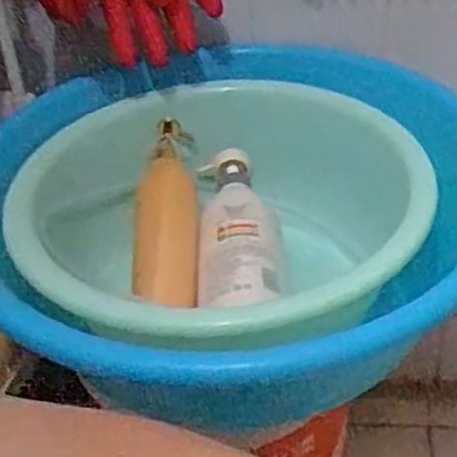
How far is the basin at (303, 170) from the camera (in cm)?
69.2
